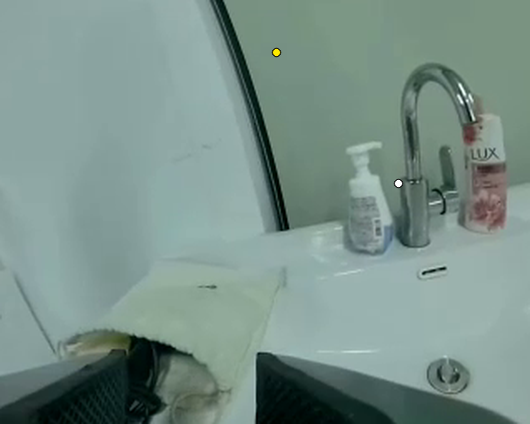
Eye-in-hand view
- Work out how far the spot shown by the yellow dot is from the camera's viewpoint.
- 22 in.
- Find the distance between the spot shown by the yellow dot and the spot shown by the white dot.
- 16 in.
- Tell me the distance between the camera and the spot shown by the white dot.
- 23 in.
